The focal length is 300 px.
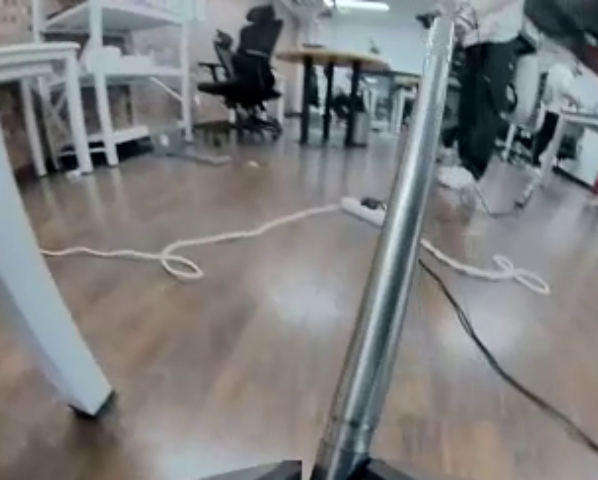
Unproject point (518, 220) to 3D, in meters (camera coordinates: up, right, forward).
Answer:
(0.145, 1.027, 1.239)

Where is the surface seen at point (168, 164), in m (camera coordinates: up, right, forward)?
(0.458, -0.757, 1.755)

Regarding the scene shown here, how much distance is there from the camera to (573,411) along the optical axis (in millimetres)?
327

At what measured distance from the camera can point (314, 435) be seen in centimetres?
33.1

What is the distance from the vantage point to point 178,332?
19.43 inches

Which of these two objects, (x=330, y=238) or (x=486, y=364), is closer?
(x=486, y=364)

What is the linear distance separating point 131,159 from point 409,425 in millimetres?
2277

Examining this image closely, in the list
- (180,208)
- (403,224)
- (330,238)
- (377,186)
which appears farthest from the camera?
(377,186)

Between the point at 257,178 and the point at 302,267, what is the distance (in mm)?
868

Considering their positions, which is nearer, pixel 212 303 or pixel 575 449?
pixel 575 449

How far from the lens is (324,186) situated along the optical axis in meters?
1.425

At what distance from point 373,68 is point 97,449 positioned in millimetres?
3123

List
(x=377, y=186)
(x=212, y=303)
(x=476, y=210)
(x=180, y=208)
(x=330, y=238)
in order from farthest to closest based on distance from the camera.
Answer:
(x=377, y=186) → (x=476, y=210) → (x=180, y=208) → (x=330, y=238) → (x=212, y=303)

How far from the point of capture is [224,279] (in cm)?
65.2

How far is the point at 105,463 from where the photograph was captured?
0.270m

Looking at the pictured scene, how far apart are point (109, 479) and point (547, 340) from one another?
0.816 meters

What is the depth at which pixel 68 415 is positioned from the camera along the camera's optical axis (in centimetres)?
32.3

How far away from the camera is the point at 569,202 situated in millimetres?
1948

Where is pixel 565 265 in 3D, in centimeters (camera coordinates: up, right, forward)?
(-3.6, 94.2, 83.9)

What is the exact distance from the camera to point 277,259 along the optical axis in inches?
29.46

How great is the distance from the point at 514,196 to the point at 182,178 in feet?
6.308

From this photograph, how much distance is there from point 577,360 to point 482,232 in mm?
668
